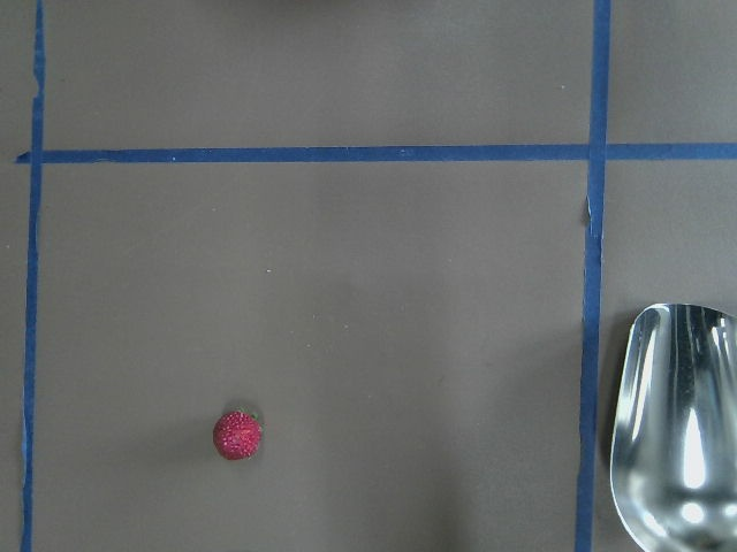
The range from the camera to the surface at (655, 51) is 13.0 inches.
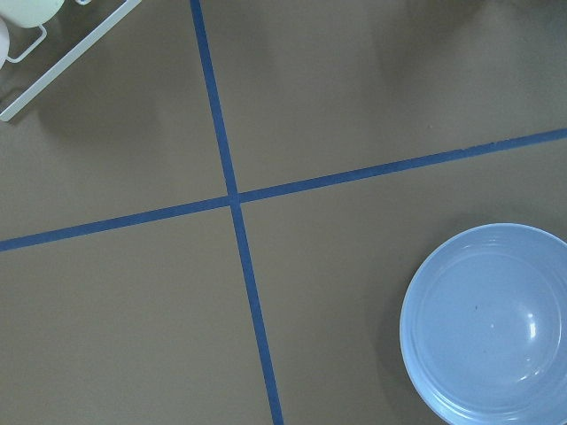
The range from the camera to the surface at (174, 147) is 15.9 inches.
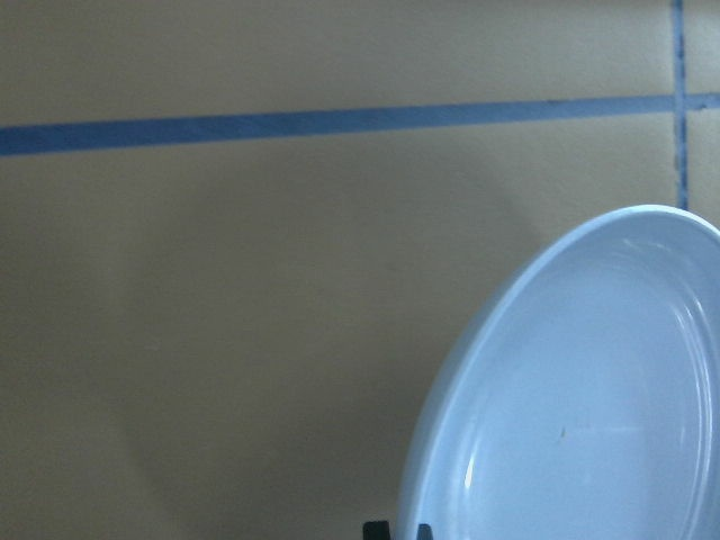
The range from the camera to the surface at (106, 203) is 7.3 inches.
